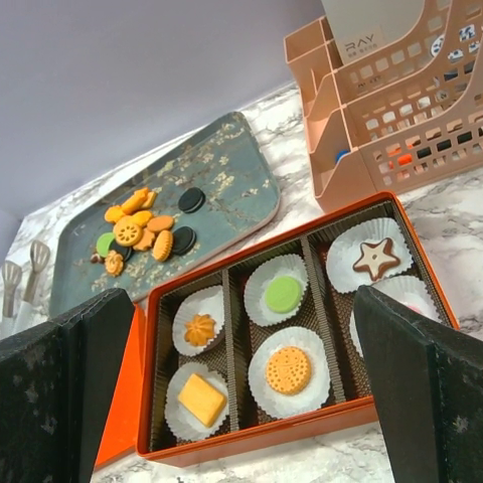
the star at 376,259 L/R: Right.
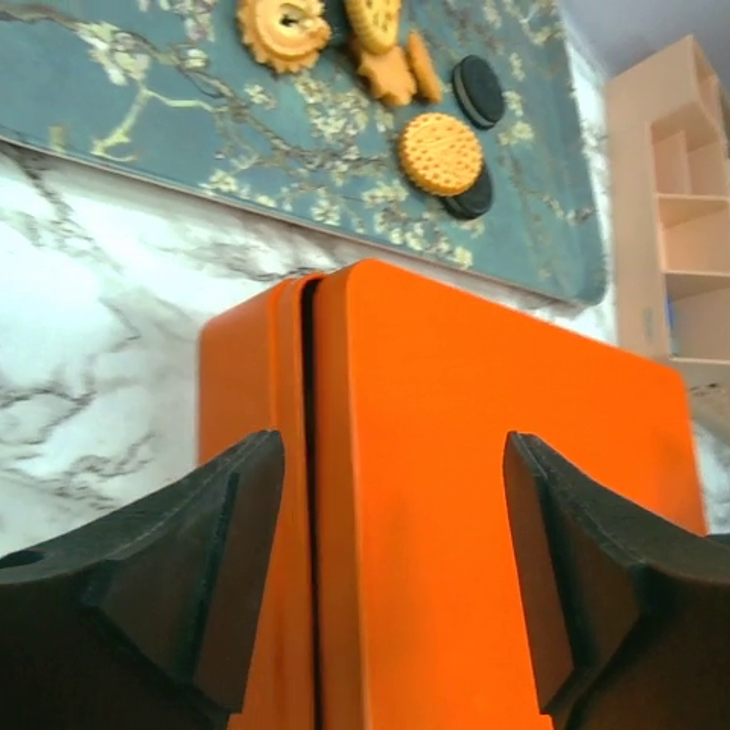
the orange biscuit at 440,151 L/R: Right.
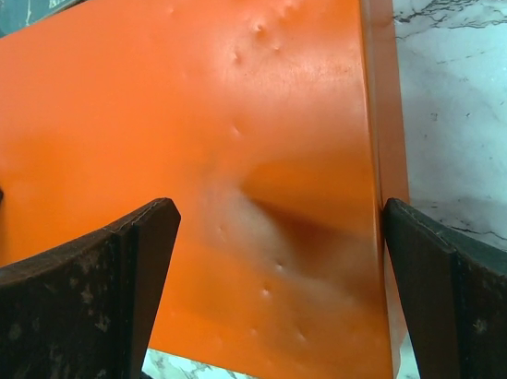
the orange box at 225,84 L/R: Left.
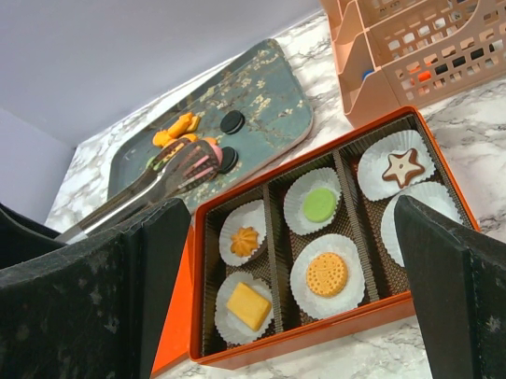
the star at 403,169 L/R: Right.
